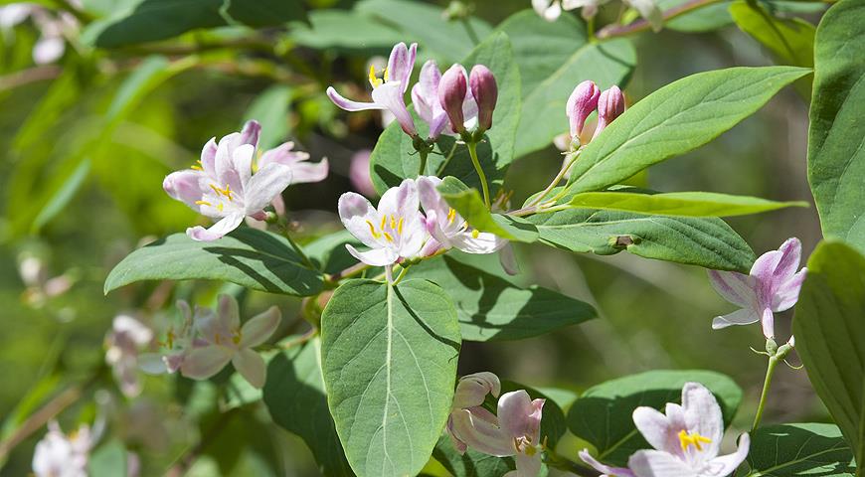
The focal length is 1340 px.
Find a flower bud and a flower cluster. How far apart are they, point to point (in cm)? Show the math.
Flower bud: at (453, 95), depth ≈ 25.3 cm
Flower cluster: at (429, 94), depth ≈ 26.3 cm
Offset in the image plane ≈ 0.5 cm
Depth offset = 26.3 - 25.3 = 1.0 cm
Distance = √(offset in the image plane² + depth offset²) = √(0.5² + 1.0²) = 1.1 cm
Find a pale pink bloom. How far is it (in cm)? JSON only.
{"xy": [229, 183], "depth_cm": 26.7}
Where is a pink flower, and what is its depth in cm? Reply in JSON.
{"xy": [762, 288], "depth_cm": 25.3}
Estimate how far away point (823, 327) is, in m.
0.225
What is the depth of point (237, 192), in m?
0.268
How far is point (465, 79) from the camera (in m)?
0.254
